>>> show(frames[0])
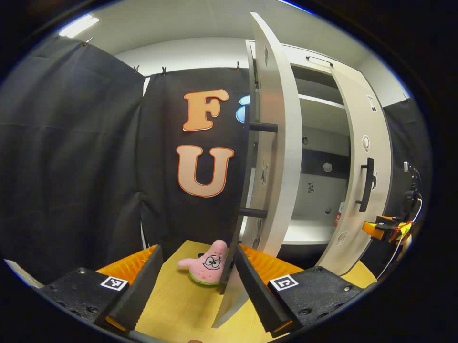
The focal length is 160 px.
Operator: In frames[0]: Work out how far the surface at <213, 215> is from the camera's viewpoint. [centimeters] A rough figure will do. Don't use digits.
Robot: Seventy-nine centimetres.
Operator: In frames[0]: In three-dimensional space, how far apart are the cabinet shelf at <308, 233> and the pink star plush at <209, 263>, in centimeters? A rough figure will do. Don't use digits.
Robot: Thirty-five centimetres.
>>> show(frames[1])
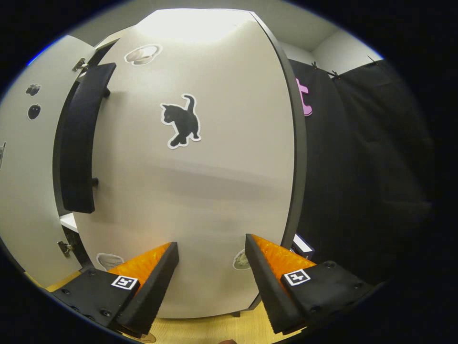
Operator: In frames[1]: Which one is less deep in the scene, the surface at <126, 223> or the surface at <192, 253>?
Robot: The surface at <126, 223>.
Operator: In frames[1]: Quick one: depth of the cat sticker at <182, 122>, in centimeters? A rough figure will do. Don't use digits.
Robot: Fourteen centimetres.
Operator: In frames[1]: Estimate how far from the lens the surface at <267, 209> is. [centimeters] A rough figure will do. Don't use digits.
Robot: Seventeen centimetres.
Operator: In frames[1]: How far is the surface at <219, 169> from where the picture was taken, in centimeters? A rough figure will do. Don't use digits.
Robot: Fifteen centimetres.
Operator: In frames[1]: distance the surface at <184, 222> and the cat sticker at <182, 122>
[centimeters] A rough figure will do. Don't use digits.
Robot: Twelve centimetres.
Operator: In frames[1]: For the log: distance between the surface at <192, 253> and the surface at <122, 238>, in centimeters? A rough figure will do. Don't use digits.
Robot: Nine centimetres.
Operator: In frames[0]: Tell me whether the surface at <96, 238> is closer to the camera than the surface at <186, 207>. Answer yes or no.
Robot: Yes.
